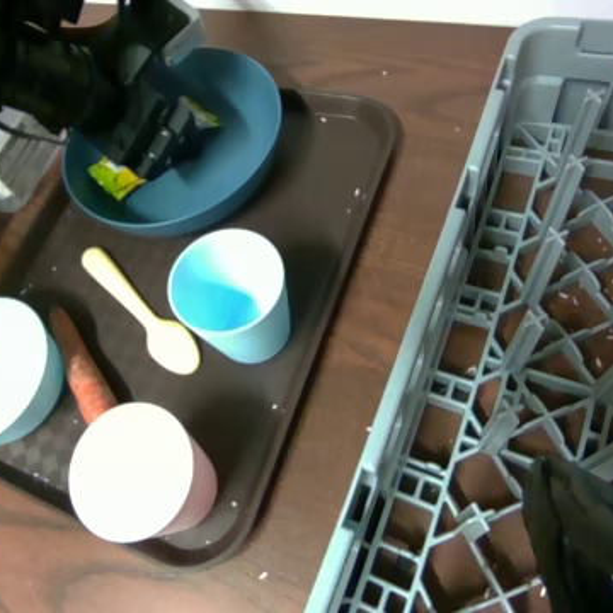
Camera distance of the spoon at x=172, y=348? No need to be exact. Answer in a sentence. From the lens, the spoon at x=172, y=348 is about 430 millimetres away.
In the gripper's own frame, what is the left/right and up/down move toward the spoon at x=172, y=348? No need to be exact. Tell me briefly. You'd move 56 millimetres to the left and 139 millimetres down.
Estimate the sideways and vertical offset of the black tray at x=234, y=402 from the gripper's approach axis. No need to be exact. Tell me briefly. It's 7 millimetres to the left and 162 millimetres down.
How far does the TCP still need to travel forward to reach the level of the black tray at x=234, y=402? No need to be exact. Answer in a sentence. Depth-wise, along the approach, the black tray at x=234, y=402 lies in front of the fingers by 267 millimetres.
